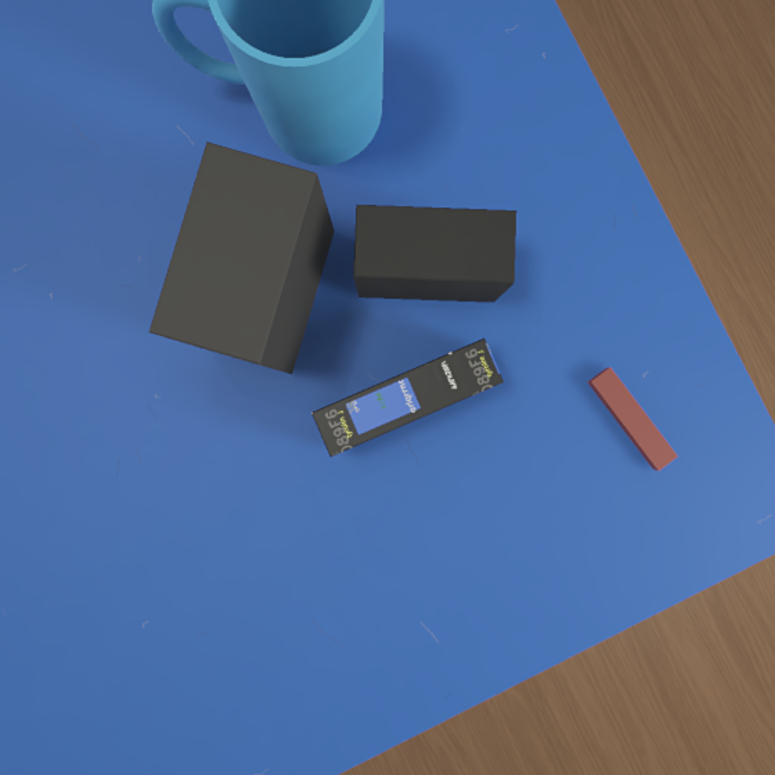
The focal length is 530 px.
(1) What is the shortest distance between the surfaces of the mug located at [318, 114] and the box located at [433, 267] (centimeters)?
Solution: 4.7 cm
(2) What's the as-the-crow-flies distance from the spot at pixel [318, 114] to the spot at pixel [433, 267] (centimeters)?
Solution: 9.8 cm
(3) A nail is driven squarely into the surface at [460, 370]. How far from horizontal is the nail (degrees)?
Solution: 90 deg
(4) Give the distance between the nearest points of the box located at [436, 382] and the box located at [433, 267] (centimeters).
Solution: 2.7 cm
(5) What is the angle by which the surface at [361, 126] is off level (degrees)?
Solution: 89 deg
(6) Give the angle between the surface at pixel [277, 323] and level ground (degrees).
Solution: 89 deg
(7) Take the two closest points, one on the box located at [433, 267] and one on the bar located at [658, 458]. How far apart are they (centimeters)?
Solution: 7.6 cm
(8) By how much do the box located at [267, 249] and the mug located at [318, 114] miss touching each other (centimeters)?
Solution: 3.4 cm
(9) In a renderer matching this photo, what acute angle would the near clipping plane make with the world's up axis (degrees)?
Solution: 88 deg
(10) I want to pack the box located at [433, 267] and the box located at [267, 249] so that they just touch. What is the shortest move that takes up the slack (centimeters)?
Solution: 1.7 cm
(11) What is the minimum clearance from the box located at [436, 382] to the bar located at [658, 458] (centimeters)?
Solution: 6.0 cm
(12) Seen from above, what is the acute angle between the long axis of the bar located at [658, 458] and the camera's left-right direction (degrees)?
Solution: 53 deg
